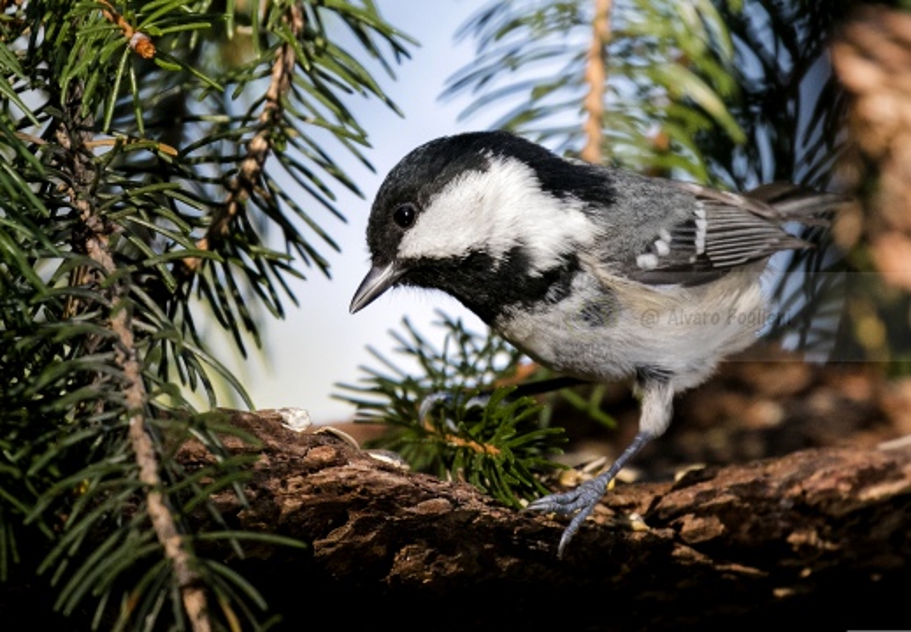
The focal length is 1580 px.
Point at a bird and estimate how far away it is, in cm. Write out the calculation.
Pixel: (585, 265)
Edge pixels: (371, 213), (767, 311)
Size in pixels = sqrt((767 - 371)^2 + (311 - 213)^2) = 408 px
Real size: about 7.2 cm
Depth = focal length * real size / size in pixels = 1580 * 7.2 / 408 = 27.9 cm
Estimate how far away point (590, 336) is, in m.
0.27
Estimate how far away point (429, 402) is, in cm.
26.6
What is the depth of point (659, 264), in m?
0.29
